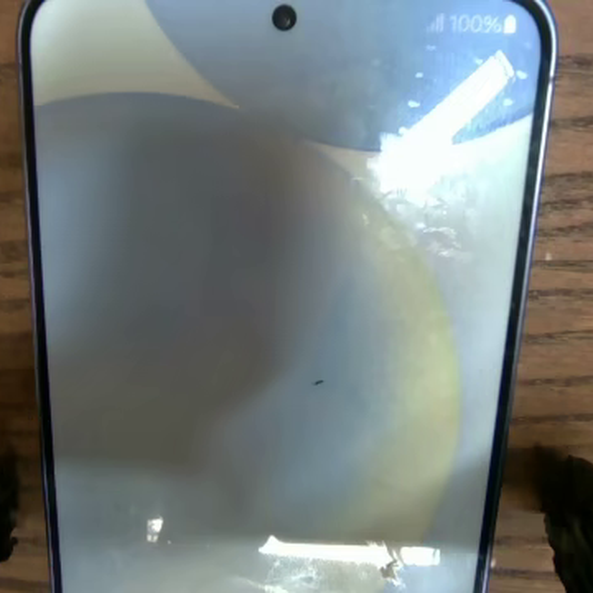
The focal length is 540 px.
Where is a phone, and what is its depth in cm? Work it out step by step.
Pixel: (285, 149)
Edge pixels: (33, 296), (524, 296)
Size in pixels = 524 − 33 = 491 px
Actual size ≈ 8.1 cm
Distance from the camera = focal length × actual size / size in pixels = 540 × 8.1 / 491 = 8.9 cm
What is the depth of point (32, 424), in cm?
9.6
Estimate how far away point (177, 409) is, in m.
0.09
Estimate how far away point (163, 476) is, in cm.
9.4
